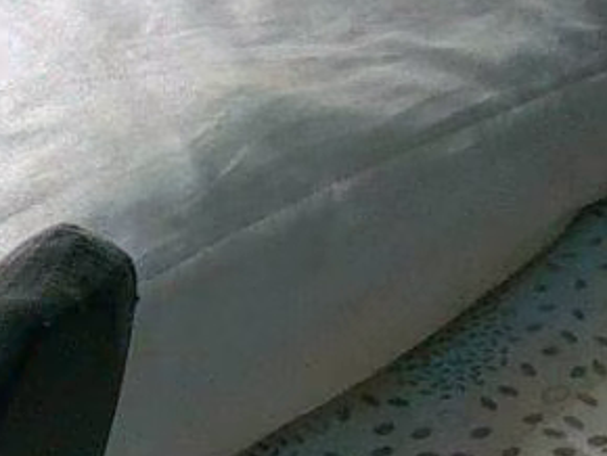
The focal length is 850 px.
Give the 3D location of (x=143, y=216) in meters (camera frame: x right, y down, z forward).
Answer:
(-0.040, -0.003, 0.216)

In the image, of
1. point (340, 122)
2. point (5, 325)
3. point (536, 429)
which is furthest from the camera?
point (536, 429)

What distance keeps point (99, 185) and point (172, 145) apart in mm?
23

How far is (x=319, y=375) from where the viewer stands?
271 millimetres

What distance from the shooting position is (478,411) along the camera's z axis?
1.052 ft

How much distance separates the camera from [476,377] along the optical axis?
0.335 metres

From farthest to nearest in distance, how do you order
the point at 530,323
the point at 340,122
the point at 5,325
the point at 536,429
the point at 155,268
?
1. the point at 530,323
2. the point at 536,429
3. the point at 340,122
4. the point at 155,268
5. the point at 5,325

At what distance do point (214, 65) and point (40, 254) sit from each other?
172 mm

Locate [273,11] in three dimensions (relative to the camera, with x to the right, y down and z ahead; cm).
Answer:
(-0.9, -7.0, 27.8)

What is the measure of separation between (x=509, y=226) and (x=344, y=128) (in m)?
0.096

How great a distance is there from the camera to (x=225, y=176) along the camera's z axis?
9.05 inches

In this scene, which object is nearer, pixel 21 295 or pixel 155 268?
pixel 21 295

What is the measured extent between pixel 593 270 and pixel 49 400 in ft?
1.136

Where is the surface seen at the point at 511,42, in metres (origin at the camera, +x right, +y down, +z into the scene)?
(0.077, -0.068, 0.311)

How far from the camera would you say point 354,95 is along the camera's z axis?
10.38 inches

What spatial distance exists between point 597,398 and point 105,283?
0.904 ft

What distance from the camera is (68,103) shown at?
0.235m

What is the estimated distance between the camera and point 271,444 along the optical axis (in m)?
0.314

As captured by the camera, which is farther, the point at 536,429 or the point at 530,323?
the point at 530,323

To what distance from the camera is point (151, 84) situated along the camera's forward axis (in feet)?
0.795

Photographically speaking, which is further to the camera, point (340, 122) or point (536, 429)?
point (536, 429)

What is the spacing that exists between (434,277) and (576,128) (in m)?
0.093

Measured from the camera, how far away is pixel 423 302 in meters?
0.299
